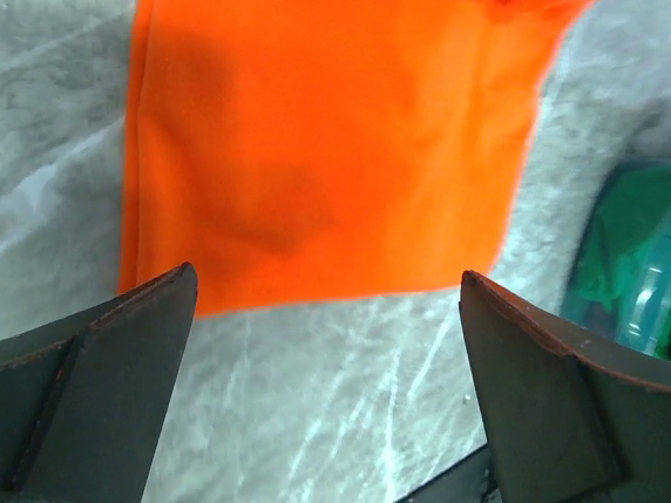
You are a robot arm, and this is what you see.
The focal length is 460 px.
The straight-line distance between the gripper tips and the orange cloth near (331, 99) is 7.9 cm.
